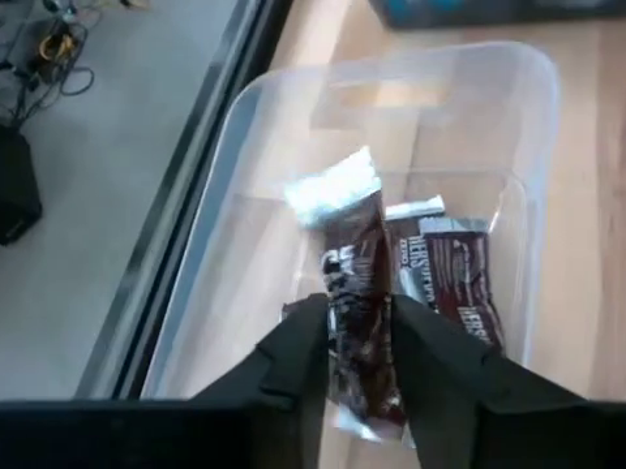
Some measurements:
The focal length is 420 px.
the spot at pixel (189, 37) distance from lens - 1.875 metres
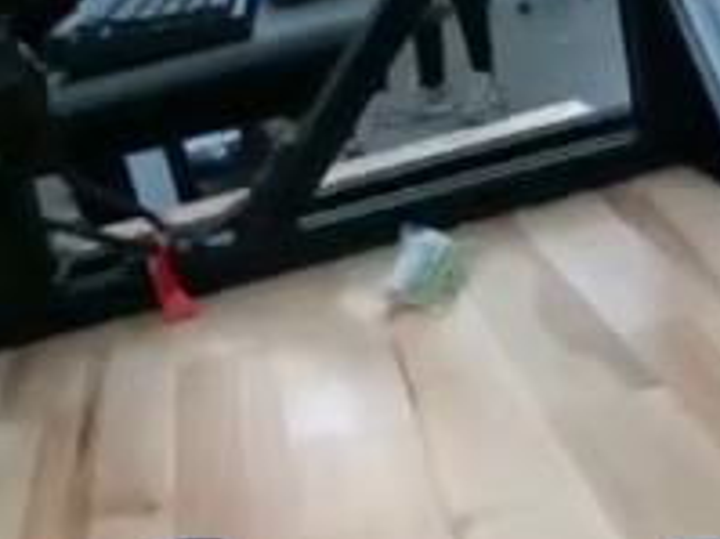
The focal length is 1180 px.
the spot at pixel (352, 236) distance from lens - 0.608 metres
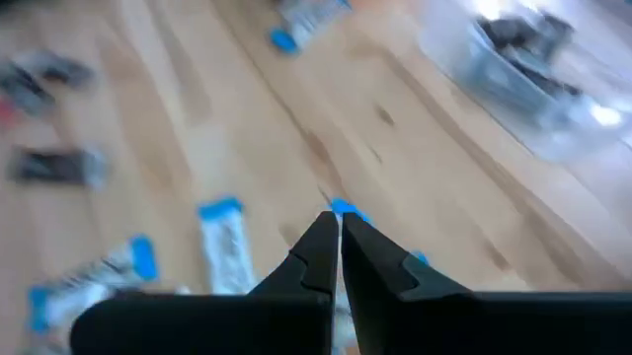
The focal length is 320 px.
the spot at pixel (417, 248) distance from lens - 0.237 metres
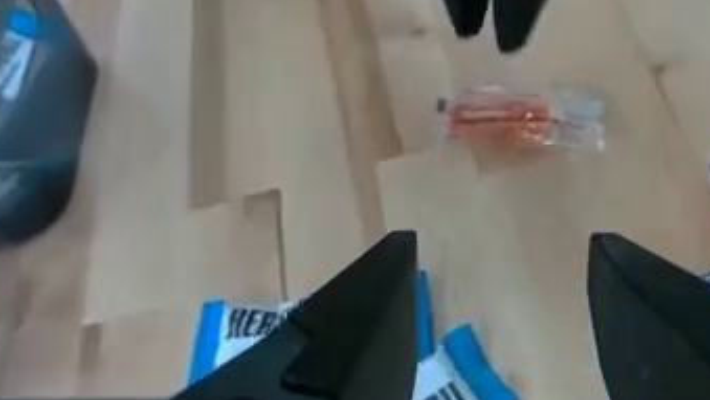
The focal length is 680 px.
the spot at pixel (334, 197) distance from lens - 0.301 metres
